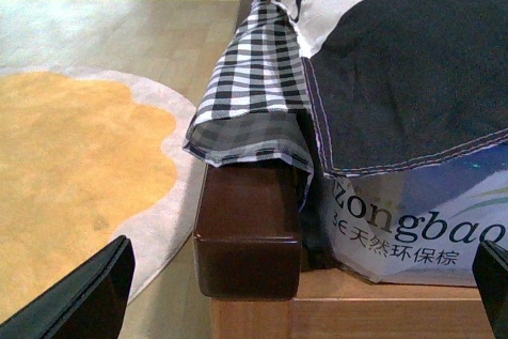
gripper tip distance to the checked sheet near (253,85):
0.201 m
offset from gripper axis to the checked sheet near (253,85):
left: 0.015 m and down: 0.028 m
